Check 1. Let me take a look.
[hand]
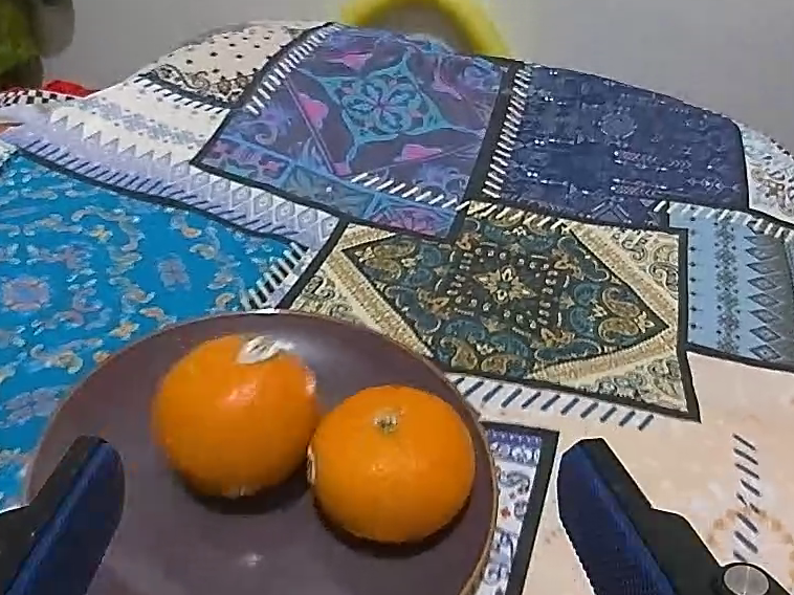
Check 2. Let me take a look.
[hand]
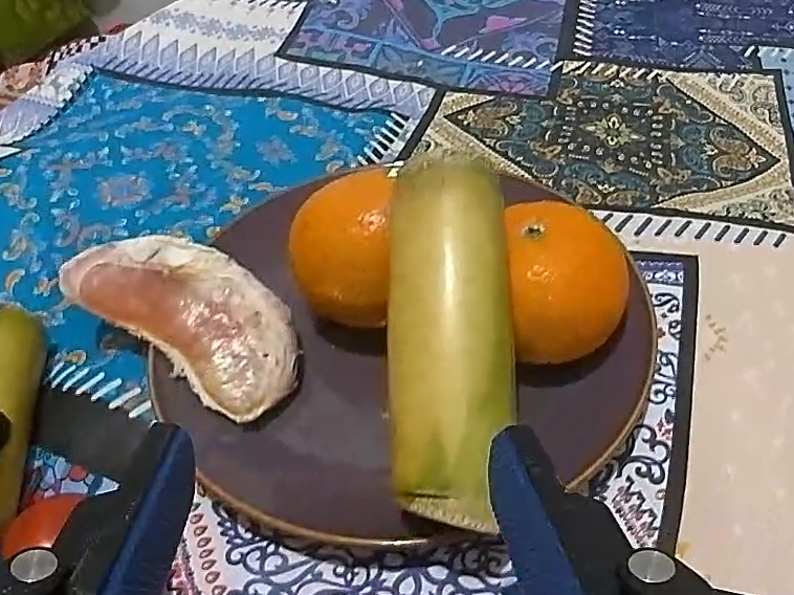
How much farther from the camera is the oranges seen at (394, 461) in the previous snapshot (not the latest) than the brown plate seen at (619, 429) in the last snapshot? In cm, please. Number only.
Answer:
3.7
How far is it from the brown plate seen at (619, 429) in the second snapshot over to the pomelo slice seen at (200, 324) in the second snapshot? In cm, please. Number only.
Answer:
15.7
